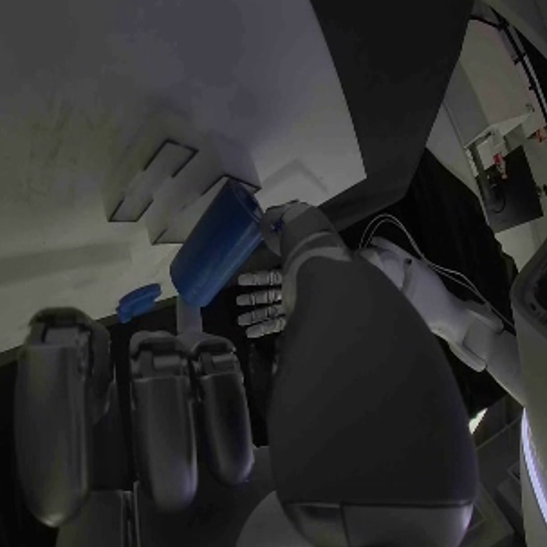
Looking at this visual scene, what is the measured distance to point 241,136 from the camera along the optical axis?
0.13 m

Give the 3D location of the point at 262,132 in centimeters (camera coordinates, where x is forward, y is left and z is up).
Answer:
(13.3, 0.6, 6.6)

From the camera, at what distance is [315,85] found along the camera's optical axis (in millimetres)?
113

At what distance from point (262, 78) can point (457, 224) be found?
1472 mm

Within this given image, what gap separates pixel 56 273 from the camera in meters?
0.12

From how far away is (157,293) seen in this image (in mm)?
316

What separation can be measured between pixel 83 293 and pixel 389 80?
0.864 feet

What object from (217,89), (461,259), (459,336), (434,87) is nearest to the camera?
(217,89)

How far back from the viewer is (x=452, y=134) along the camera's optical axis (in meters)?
1.16

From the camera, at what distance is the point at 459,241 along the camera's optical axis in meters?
1.13

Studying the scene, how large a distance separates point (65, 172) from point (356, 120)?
17.8 centimetres

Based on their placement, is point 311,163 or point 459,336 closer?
point 311,163

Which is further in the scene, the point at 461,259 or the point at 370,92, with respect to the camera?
the point at 461,259

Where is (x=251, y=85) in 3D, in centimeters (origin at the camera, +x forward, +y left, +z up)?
(9.7, 0.9, 6.7)

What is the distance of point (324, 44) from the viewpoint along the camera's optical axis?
90 mm

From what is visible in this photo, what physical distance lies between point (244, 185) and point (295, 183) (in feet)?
0.26

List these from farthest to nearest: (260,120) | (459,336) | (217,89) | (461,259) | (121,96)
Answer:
(461,259) → (459,336) → (260,120) → (217,89) → (121,96)

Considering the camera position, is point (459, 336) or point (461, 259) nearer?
point (459, 336)

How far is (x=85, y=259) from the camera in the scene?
0.13 m

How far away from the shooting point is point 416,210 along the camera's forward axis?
3.848 feet

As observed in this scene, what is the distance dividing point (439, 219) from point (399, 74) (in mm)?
1321

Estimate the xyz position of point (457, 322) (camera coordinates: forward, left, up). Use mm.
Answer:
(458, -421, -77)

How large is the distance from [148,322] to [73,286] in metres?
0.41
